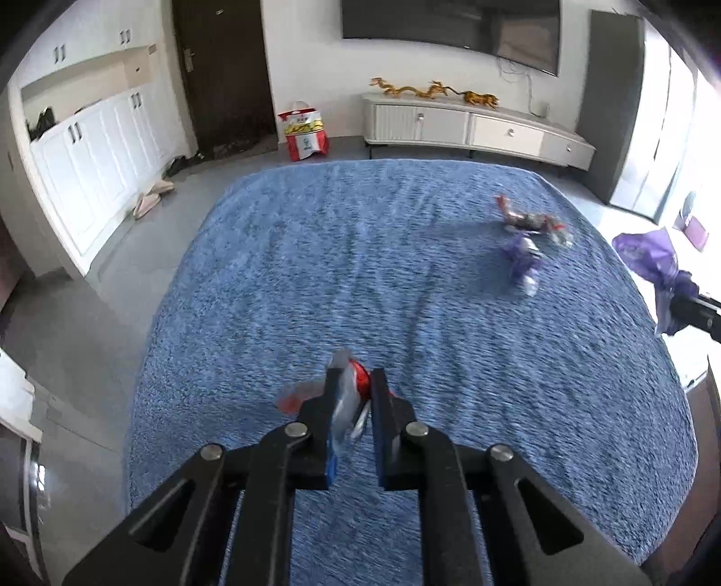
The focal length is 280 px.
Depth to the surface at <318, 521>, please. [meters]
0.136

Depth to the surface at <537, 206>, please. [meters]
0.347

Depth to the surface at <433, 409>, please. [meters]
0.181

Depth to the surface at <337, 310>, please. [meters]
0.239

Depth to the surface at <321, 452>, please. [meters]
0.071

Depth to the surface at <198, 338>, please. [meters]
0.229

